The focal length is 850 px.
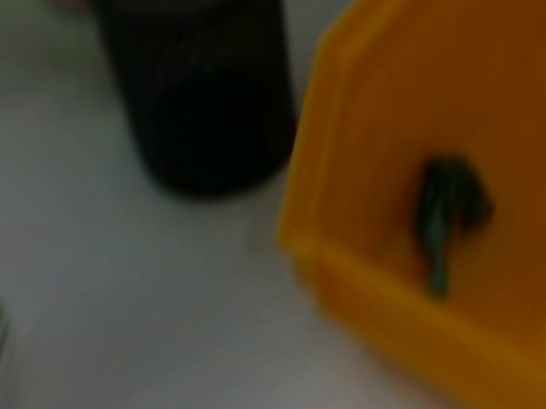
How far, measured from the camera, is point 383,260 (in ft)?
1.199

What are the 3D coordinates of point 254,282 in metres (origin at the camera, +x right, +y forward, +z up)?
(-0.008, 0.372, -0.034)

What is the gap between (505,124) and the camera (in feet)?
1.328

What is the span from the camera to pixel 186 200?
404mm

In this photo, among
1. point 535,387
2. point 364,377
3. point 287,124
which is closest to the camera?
point 535,387

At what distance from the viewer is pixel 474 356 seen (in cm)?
28.3

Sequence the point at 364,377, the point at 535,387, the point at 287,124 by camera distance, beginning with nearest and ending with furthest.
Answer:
the point at 535,387
the point at 364,377
the point at 287,124

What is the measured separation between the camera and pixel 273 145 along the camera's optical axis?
0.399 metres

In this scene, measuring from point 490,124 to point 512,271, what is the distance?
82mm

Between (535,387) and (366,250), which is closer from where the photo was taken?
(535,387)

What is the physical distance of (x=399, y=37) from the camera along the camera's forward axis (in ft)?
1.013

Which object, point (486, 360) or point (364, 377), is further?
point (364, 377)

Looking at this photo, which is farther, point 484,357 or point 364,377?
point 364,377

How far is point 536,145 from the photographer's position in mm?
395

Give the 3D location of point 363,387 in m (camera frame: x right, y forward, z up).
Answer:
(0.036, 0.336, -0.072)

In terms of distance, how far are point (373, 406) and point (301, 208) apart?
8.5 cm

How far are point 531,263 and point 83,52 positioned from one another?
10.45 inches

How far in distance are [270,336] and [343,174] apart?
0.270ft

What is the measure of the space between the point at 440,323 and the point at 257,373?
92mm

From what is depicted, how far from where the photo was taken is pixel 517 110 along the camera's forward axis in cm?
41.0

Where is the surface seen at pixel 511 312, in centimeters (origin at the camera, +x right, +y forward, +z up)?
(9.8, 34.6, -4.4)

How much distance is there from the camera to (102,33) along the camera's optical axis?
35.4cm

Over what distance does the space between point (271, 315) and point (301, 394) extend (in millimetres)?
38
